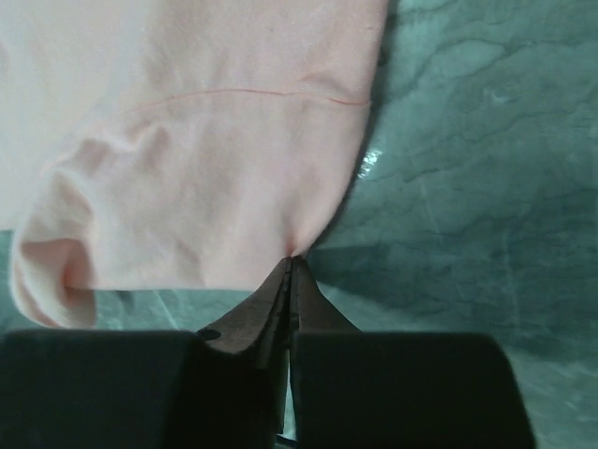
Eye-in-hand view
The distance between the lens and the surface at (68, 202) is 0.184 m.
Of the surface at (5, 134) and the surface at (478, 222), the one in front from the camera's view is the surface at (478, 222).
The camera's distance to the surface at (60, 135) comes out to 0.184 m.
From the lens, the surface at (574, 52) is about 0.083 m away.
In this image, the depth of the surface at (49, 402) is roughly 0.030 m.
